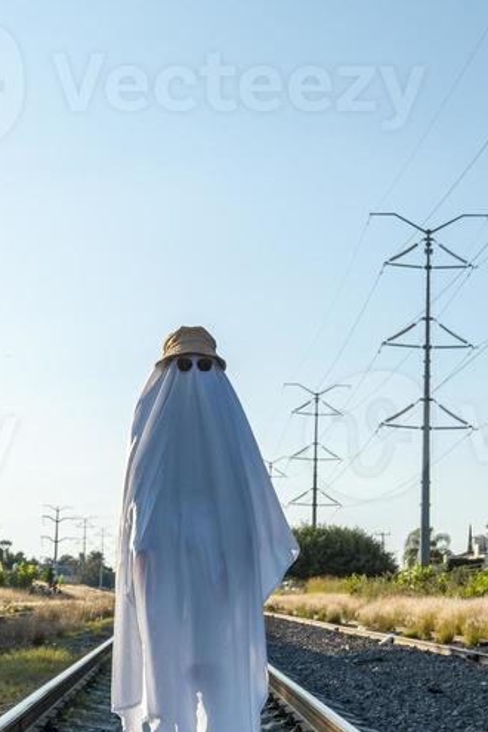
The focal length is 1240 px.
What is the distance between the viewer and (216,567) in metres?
5.37

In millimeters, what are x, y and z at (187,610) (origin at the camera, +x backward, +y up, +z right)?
(-5345, -1066, -248)

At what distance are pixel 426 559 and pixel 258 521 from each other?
3019cm

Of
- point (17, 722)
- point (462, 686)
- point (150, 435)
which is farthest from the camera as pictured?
point (462, 686)

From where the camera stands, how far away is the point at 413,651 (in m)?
17.5

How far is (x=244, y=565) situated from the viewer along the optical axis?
17.8ft

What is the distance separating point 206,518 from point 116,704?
3.07ft

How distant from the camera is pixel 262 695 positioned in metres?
5.45

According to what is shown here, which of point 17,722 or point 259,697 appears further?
point 17,722

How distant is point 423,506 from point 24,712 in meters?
25.4

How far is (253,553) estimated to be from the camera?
5.42m

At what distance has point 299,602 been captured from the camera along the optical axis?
137ft

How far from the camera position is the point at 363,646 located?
19.1 m

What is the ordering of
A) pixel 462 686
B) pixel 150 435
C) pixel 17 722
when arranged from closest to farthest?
pixel 150 435
pixel 17 722
pixel 462 686

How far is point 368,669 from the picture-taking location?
14.6 m

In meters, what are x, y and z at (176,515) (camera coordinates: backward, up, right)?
(-5.35, -0.65, -0.29)

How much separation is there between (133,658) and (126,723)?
0.95 ft

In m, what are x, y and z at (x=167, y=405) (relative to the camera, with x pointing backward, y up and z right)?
(-5.39, -0.18, -0.33)

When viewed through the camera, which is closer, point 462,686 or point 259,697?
point 259,697

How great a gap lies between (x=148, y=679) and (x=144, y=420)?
112cm

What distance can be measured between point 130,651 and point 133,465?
865 millimetres

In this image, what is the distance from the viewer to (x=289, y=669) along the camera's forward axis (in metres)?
14.7
